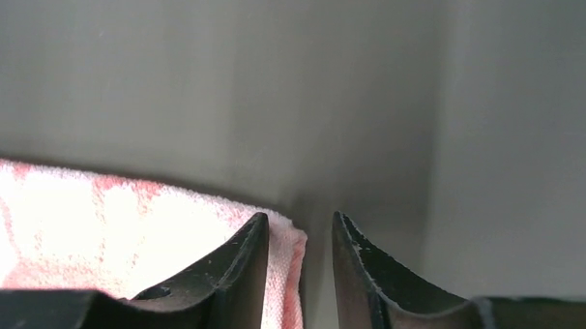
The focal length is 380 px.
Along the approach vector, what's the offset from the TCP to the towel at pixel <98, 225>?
Close to 0.016 m.
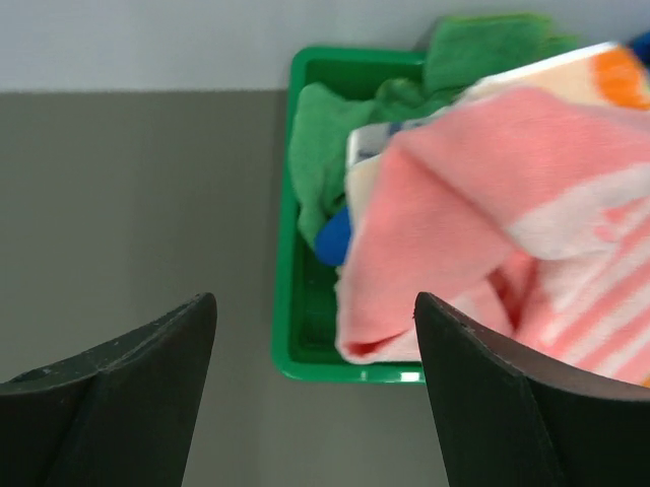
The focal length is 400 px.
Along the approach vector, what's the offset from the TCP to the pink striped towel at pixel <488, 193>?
Close to 0.062 m.
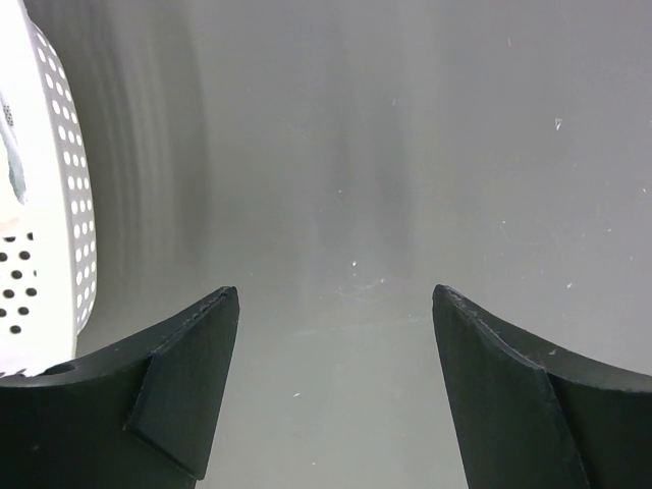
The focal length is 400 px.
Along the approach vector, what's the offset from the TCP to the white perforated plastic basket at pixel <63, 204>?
Close to 0.022 m.
